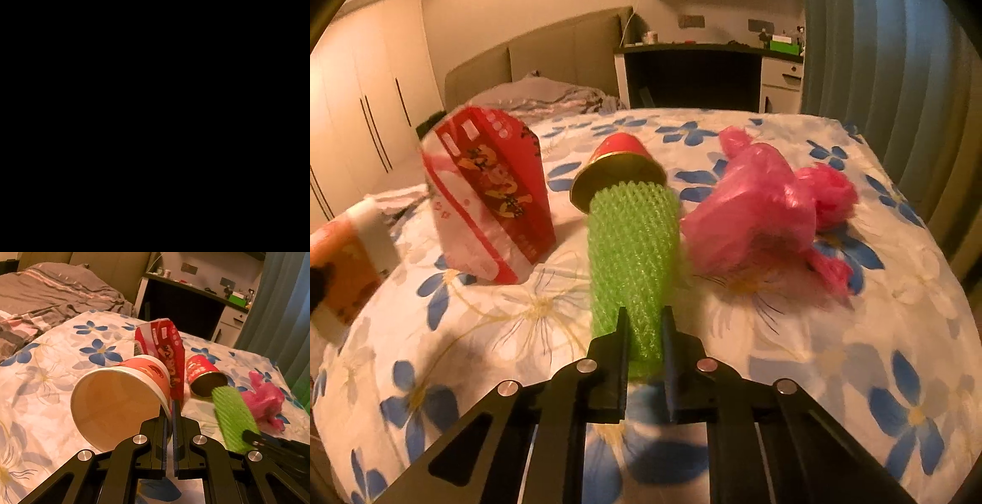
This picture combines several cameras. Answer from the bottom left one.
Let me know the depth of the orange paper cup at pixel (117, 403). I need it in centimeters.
14.5 cm.
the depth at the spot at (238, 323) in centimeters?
133.9 cm.
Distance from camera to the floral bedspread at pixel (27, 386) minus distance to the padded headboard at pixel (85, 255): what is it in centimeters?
-120.2 cm.
